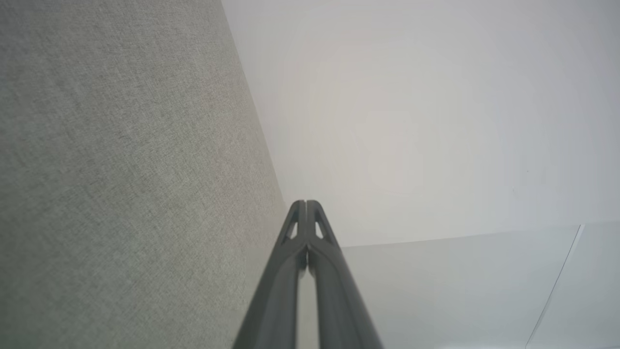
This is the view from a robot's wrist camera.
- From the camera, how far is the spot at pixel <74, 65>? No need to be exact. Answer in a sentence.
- The camera sees the spot at pixel <74, 65> at a depth of 127 mm.
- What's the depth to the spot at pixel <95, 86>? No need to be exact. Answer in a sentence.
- Relative to the camera, the spot at pixel <95, 86> sits at a depth of 138 mm.
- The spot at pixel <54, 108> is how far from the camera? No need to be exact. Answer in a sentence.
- The z-distance from the camera to the spot at pixel <54, 108> is 116 mm.
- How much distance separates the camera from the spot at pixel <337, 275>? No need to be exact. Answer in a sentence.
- The camera sees the spot at pixel <337, 275> at a depth of 68 mm.
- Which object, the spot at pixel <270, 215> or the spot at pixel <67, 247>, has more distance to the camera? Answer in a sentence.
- Comparing how far the spot at pixel <270, 215> and the spot at pixel <67, 247> are from the camera, the farther is the spot at pixel <270, 215>.
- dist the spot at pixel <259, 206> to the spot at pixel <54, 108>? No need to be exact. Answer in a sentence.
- The estimated distance from the spot at pixel <54, 108> to the spot at pixel <259, 206> is 238 mm.
